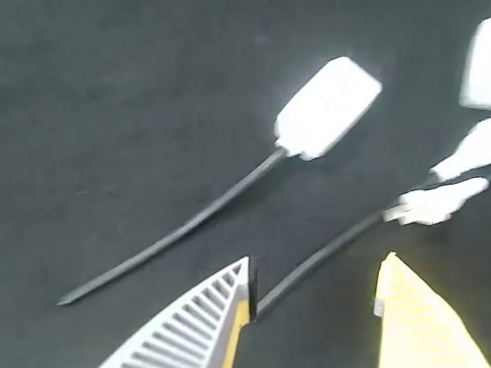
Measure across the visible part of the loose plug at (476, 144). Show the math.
Actual size: about 2.1 cm
Endpoints: (471, 130), (484, 166)
Size in the image = sqrt((484 - 471)^2 + (166 - 130)^2) = 38 px
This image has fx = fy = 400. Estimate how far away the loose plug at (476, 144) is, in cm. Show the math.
Distance = focal length * actual size / size in the image = 400 * 2.1 / 38 = 22.1 cm
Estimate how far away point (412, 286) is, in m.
0.110
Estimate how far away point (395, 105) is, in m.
0.234
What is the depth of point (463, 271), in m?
0.213
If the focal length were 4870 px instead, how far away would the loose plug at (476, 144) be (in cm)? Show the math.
Distance = focal length * actual size / size in the image = 4870 * 2.1 / 38 = 269.1 cm
